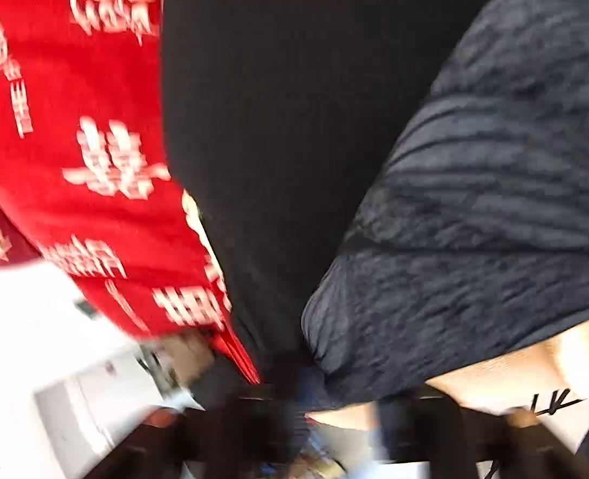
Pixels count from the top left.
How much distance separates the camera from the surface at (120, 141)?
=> 54.0cm
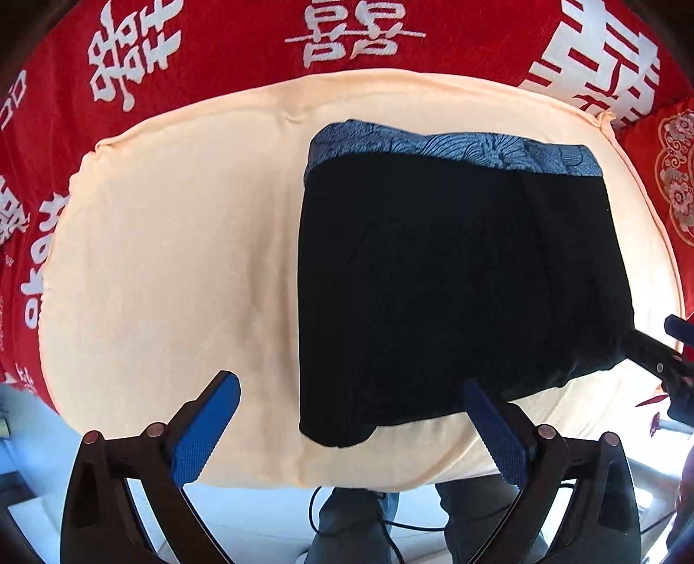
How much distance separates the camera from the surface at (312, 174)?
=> 16.1cm
